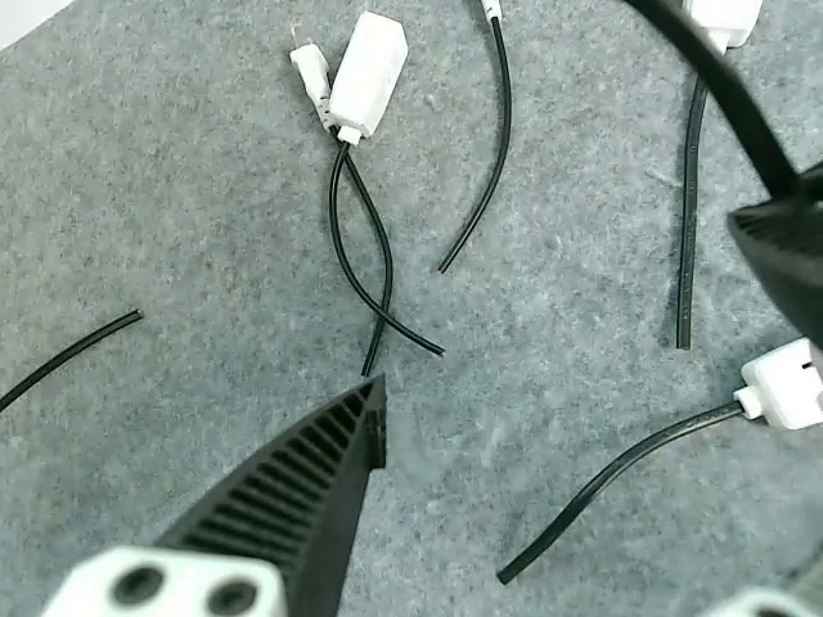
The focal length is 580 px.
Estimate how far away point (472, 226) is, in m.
0.26
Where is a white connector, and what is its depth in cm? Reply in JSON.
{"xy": [785, 384], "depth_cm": 21.2}
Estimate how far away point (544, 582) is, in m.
0.24
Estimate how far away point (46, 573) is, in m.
0.29
